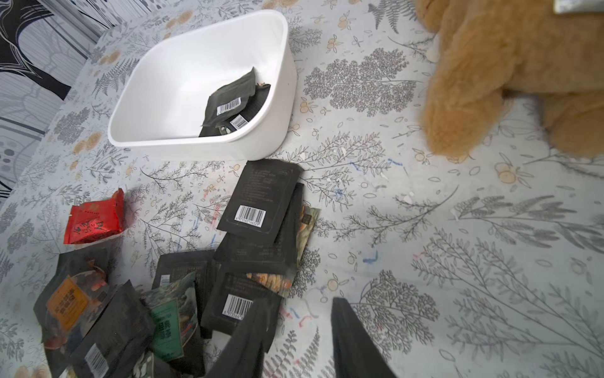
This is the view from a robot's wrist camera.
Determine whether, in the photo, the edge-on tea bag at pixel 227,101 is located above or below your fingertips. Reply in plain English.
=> The edge-on tea bag at pixel 227,101 appears above the fingertips in the photo.
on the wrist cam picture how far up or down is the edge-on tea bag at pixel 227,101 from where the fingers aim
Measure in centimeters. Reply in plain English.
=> The vertical component of the edge-on tea bag at pixel 227,101's offset from the gripper axis, in the wrist image, is 5.8 cm up.
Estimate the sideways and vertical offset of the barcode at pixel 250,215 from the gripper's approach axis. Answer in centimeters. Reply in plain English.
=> The alignment correction needed for the barcode at pixel 250,215 in gripper coordinates is 5.2 cm to the left and 3.4 cm down.
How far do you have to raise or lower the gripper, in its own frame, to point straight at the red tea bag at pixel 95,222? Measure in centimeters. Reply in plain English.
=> The gripper's vertical error to the red tea bag at pixel 95,222, expressed in its own frame, is 7.6 cm down.
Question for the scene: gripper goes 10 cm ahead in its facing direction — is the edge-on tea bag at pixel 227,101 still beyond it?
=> Yes
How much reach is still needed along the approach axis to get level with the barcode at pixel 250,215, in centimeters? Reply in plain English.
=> Along where the gripper points, the separation between its tips and the barcode at pixel 250,215 is 12.2 cm.
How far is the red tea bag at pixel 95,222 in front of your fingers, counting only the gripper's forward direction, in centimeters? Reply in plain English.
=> The red tea bag at pixel 95,222 lies ahead of the gripper tips, along the gripper axis, by 17.0 cm.
